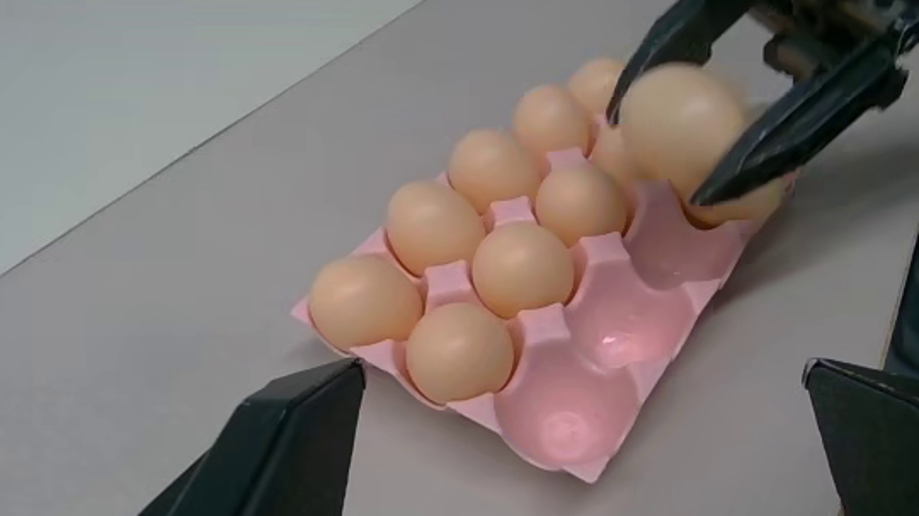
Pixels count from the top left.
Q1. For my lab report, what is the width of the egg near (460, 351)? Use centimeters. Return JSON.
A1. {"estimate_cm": 3.6}

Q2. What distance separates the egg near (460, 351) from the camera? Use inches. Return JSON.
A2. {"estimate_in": 8.8}

